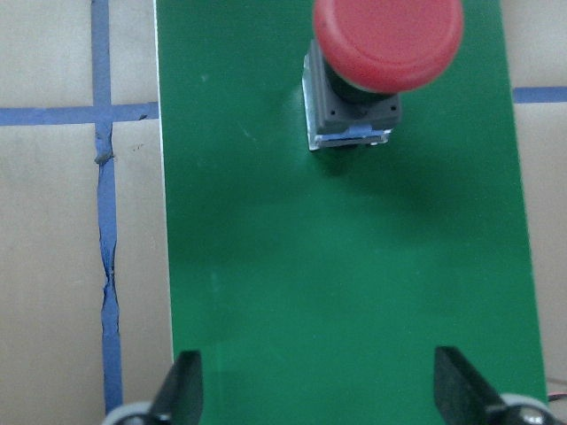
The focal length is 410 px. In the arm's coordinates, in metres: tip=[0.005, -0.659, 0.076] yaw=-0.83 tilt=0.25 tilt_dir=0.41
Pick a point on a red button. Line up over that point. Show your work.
Red button: pixel (388, 46)
Where the gripper would land: (313, 358)
Gap right in the image ≈ 0.013 m
Gap up in the image ≈ 0.095 m
Image right, in the arm's axes = (cos(yaw), sin(yaw)) = (cos(-0.83), sin(-0.83)) = (0.675, -0.738)
Image up, in the arm's axes = (-sin(yaw), cos(yaw)) = (0.738, 0.675)
Move = gap right × image right + gap up × image up = 0.013 × (0.675, -0.738) + 0.095 × (0.738, 0.675) = (0.079, 0.055) m
New position = tip + move = (0.005, -0.659) + (0.079, 0.055) = (0.084, -0.604) m
Distance to move = √(0.079² + 0.055²) = 0.096 m
Lined up before the move (within 0.02 m)? 0.096 ≥ 0.02, so no
